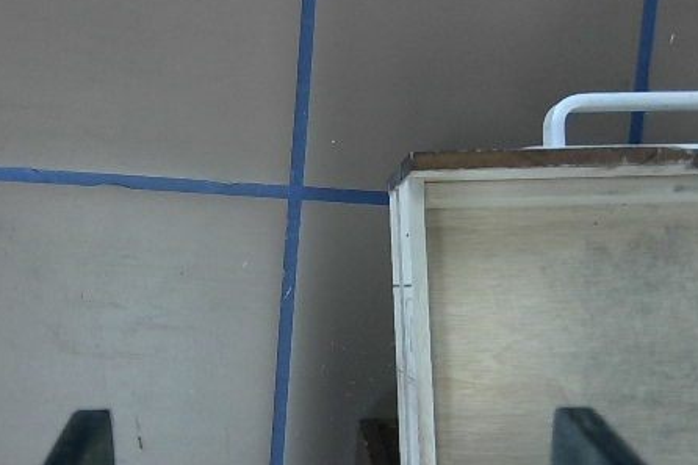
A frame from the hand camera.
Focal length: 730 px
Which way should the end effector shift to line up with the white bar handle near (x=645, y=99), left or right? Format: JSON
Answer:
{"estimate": "right"}
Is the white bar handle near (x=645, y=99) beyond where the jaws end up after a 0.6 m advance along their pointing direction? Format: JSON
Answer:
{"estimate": false}
